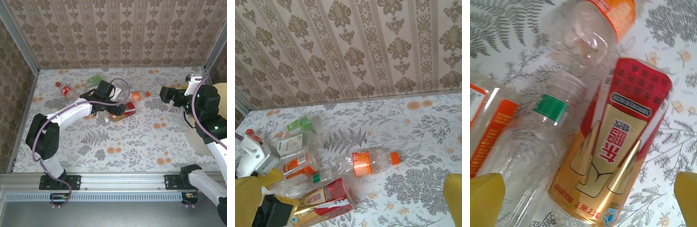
To line the gripper up with the red-and-gold bottle at (616, 142), it needs to move 21 millimeters to the right.
Aiming the tool tip at the orange-label bottle at (470, 122) without moving forward requires 95 millimeters to the left and 2 millimeters up.
Along the gripper's pointing direction, the orange-label bottle at (470, 122) lies ahead of the fingertips by 58 millimeters.
Projected onto the approach axis, the distance from the fingertips to the red-and-gold bottle at (616, 142) comes to 51 millimeters.
